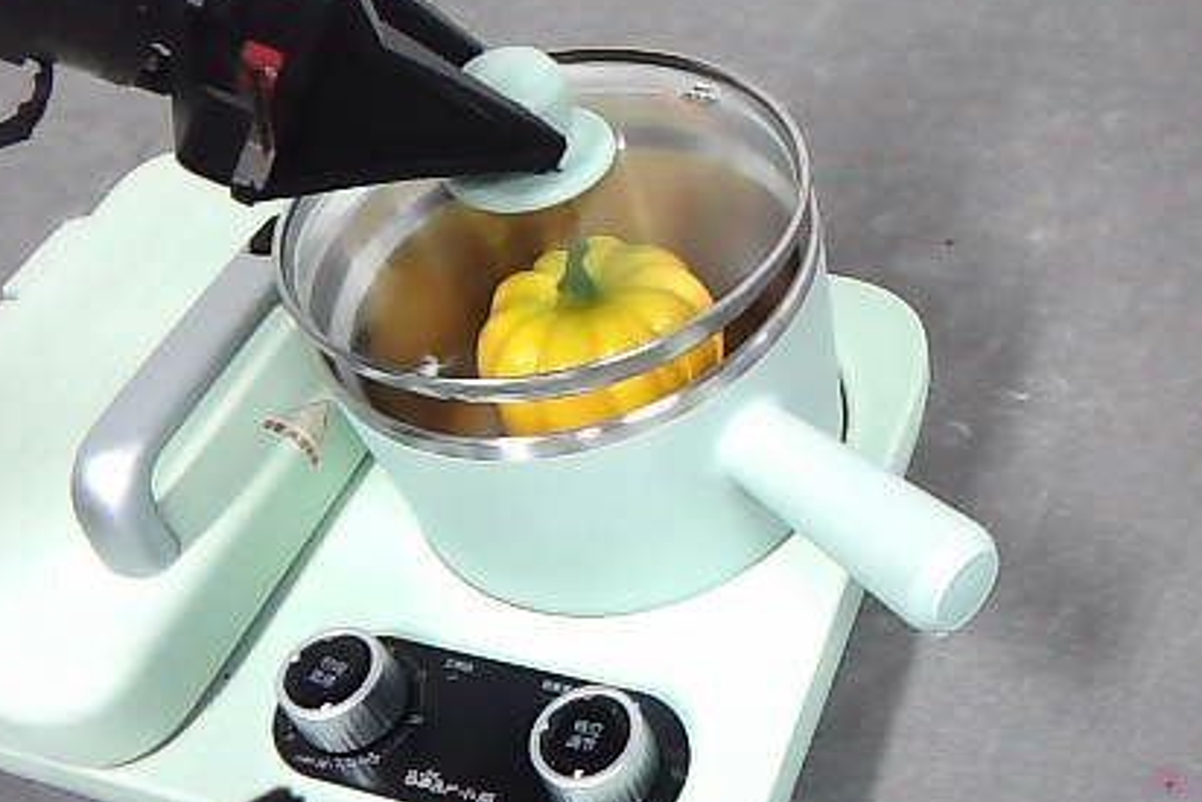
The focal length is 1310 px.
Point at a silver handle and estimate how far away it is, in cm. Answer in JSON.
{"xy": [115, 505], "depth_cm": 39.2}
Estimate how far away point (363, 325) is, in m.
0.411
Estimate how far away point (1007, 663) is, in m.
0.449
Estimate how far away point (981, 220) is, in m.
0.592
